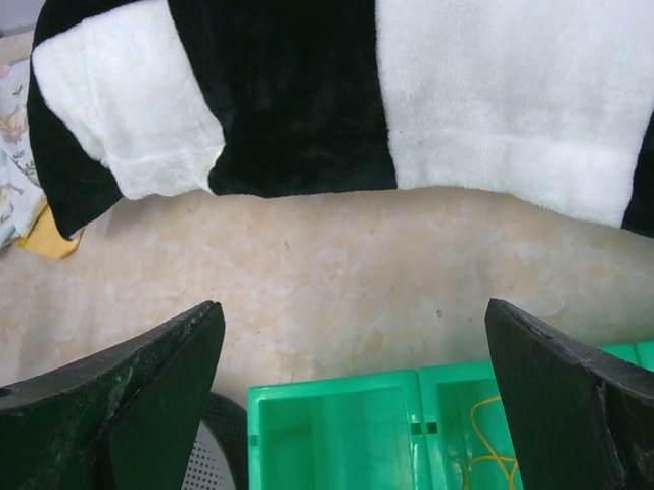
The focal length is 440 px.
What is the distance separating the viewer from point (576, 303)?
0.308 metres

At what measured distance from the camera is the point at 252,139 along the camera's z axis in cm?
30.7

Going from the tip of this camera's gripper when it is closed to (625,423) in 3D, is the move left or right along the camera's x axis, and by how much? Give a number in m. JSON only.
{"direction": "right", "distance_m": 0.040}

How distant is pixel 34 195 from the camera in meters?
0.557

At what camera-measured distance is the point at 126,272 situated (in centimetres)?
50.0

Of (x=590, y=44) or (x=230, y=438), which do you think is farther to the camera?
(x=230, y=438)

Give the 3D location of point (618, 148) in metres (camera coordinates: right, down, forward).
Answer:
(0.157, -0.052, 0.223)

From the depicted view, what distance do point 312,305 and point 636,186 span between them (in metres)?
0.264

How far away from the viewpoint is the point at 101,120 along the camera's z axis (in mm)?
356

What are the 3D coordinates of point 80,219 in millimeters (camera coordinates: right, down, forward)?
(-239, -24, 451)

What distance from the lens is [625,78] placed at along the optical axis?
20.4 centimetres

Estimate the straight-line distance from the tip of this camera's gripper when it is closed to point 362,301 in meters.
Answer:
0.232

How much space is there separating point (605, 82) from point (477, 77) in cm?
6.4

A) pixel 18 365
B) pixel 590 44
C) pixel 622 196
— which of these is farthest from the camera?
pixel 18 365

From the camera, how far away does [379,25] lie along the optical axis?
23.7 centimetres

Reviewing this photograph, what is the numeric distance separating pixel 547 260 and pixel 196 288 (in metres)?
0.327

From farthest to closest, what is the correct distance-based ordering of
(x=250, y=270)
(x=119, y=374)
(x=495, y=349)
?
(x=250, y=270) > (x=495, y=349) > (x=119, y=374)

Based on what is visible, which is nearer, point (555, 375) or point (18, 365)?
point (555, 375)

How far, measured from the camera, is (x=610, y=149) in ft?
0.740

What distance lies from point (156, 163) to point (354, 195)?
0.551 ft

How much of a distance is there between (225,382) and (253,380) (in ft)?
0.099

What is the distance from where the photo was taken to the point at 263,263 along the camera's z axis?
0.429 meters

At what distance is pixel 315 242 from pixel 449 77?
210 mm

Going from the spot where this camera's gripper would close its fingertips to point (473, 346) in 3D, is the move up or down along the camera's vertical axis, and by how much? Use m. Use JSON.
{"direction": "down", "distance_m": 0.057}

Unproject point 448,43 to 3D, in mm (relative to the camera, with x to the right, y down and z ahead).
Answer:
(65, -107, 230)

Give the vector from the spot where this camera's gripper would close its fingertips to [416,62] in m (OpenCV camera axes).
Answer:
(0.040, -0.122, 0.092)
